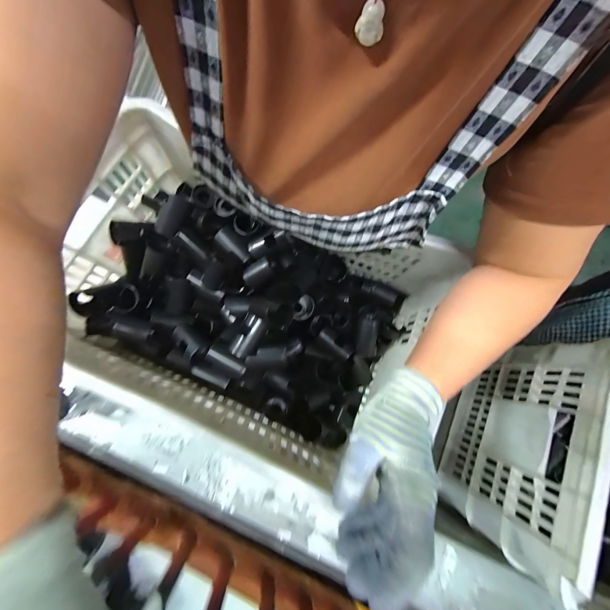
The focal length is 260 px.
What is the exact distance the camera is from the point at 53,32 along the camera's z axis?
14.1cm

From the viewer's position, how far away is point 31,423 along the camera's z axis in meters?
0.146

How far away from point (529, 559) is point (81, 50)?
2.162ft

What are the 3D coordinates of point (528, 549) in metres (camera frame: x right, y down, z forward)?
(0.290, 0.317, 0.337)

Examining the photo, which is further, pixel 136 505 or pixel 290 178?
pixel 136 505

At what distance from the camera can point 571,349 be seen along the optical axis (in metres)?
0.396

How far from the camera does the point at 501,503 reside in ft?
1.304

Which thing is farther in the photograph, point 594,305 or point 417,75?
point 594,305

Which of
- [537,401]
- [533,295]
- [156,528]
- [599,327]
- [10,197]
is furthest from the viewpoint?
[599,327]

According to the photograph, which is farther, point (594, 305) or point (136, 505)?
point (594, 305)

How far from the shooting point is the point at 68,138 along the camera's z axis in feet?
0.549

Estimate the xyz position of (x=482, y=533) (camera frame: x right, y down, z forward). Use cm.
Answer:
(27.4, 35.3, 40.2)

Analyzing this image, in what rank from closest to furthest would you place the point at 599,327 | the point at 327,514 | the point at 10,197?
the point at 10,197
the point at 327,514
the point at 599,327

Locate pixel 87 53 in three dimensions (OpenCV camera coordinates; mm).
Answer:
(-129, -150, 155)

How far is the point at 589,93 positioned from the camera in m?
0.148

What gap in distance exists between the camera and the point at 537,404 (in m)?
0.402

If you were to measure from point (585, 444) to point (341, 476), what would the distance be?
333 millimetres

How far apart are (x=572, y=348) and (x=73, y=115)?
2.055ft

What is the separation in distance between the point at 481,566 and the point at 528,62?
55.6 centimetres

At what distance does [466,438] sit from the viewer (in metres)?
0.514

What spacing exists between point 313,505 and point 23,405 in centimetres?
34.3

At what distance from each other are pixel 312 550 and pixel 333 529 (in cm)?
3.6

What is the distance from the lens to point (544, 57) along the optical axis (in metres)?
0.136
